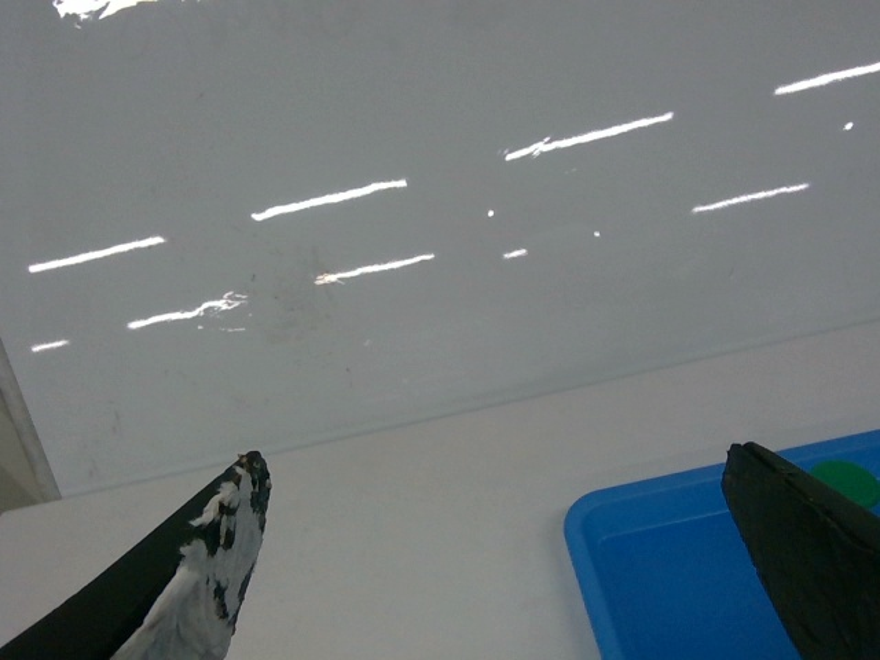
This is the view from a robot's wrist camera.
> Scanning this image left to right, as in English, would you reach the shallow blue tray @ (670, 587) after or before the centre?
after
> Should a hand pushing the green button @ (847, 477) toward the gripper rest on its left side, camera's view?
no
